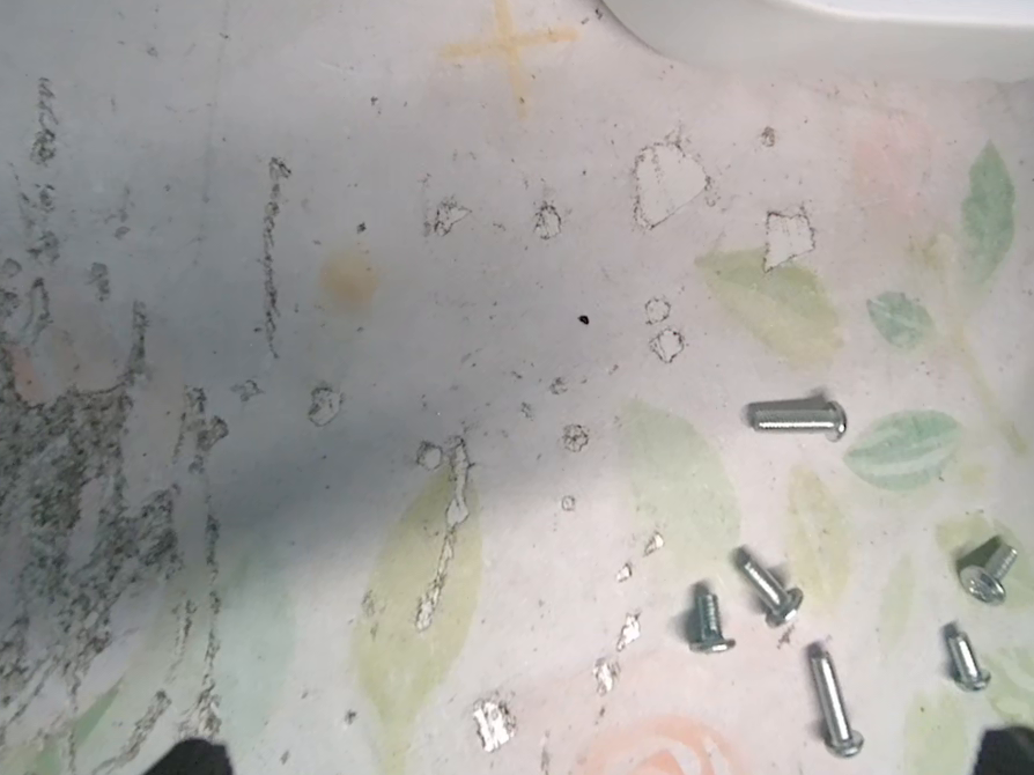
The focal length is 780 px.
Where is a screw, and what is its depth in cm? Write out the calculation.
Location: (842, 738)
Opposite edges: (809, 649), (850, 756)
Size in the image = √((850 - 809)² + (756 - 649)²) = 115 px
Actual size ≈ 2.8 cm
Depth = focal length × actual size / size in the image = 780 × 2.8 / 115 = 19.0 cm
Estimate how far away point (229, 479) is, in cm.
16.7
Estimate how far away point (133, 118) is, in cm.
16.3
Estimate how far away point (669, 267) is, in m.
0.195
